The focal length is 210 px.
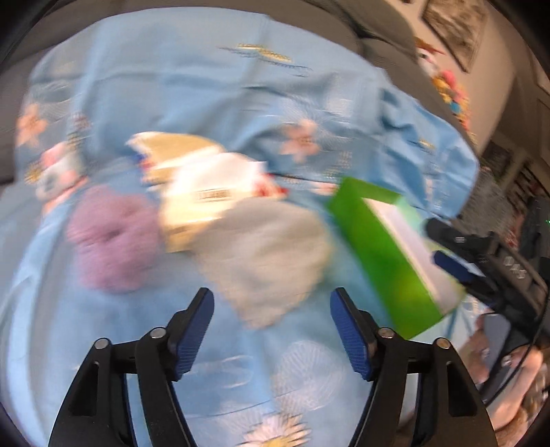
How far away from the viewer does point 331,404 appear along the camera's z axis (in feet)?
0.500

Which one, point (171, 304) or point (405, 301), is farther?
point (405, 301)

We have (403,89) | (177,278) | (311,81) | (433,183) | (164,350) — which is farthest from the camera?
(433,183)

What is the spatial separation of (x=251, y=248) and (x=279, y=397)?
0.507 ft

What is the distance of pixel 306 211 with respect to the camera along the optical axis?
0.239 m

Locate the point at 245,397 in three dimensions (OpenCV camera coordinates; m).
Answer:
(-0.024, 0.141, 0.145)

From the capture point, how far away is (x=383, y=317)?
0.795ft

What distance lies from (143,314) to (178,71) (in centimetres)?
36.7

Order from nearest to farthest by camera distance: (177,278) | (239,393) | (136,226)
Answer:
(239,393) → (136,226) → (177,278)

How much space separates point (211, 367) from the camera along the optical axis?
0.158 meters

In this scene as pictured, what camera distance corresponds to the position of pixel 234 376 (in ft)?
0.517

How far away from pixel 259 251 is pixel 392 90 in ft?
1.811

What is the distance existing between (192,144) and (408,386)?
1.570ft

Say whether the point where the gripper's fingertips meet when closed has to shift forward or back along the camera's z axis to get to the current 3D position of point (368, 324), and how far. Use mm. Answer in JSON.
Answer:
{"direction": "back", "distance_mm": 51}

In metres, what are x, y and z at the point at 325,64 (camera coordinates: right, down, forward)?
(0.106, -0.344, 0.315)

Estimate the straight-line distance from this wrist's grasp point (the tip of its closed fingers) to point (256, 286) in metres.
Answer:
0.086

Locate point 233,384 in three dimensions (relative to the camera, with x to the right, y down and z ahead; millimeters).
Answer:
(-35, 132, 151)

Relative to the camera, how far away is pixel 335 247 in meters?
0.314

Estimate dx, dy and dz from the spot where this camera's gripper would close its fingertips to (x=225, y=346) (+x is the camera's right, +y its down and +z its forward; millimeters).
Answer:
(-44, 69, 46)

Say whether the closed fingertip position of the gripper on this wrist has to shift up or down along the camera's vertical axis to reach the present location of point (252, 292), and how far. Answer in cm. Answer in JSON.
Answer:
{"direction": "down", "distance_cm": 2.4}

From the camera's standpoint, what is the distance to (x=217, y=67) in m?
0.267

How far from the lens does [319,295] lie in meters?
0.245

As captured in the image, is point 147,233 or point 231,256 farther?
point 231,256

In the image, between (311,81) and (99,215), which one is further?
(311,81)

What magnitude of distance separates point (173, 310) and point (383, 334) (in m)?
0.186

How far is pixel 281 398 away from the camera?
0.150 meters

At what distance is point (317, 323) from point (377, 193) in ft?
0.985
